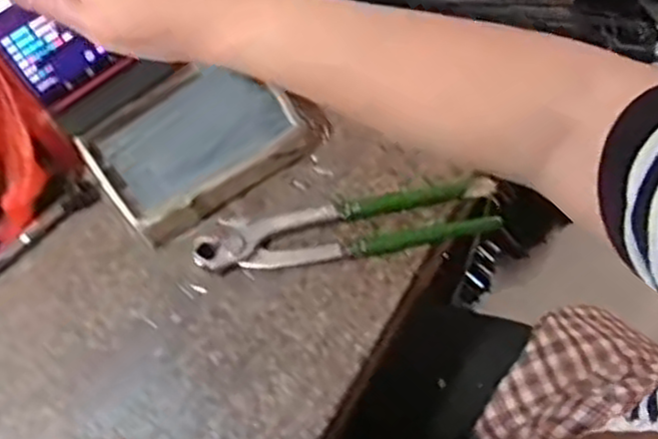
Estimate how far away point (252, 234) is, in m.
0.49
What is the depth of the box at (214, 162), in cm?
49.6
